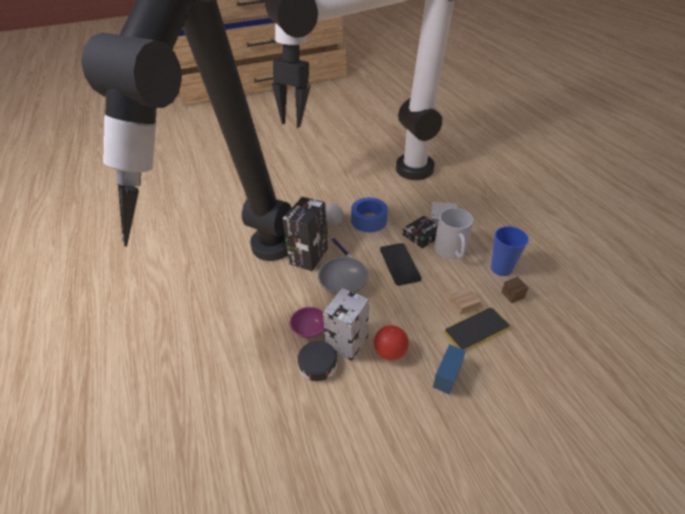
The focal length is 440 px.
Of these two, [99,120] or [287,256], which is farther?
[99,120]

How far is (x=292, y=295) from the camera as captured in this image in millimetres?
1116

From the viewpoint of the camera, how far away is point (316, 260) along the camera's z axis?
117.7 centimetres

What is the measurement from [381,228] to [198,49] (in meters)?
0.69

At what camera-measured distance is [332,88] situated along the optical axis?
79.73 inches

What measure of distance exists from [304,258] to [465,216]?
1.456 feet

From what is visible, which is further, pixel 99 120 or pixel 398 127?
pixel 99 120

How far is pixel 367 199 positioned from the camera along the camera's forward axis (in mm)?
1319

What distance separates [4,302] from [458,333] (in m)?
1.14

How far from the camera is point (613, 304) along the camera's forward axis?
1.07 meters

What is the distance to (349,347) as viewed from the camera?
938mm

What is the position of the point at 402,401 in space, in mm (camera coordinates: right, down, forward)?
(124, 294, 900)

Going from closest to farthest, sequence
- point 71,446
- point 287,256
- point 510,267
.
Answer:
point 71,446, point 510,267, point 287,256

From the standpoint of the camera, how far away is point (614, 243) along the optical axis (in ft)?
4.01

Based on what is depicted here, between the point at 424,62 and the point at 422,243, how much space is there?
0.51 metres

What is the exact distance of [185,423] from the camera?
87.7 cm

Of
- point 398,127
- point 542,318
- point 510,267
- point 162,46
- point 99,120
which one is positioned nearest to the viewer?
point 162,46

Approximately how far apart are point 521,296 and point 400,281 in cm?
29.5

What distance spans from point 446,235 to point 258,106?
1156mm

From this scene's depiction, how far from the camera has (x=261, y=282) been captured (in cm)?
115.1

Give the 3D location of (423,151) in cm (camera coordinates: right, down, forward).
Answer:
(26.2, -34.2, 142.5)

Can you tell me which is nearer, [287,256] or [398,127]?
[287,256]

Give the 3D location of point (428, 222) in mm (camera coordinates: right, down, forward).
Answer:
(247, -100, 1263)
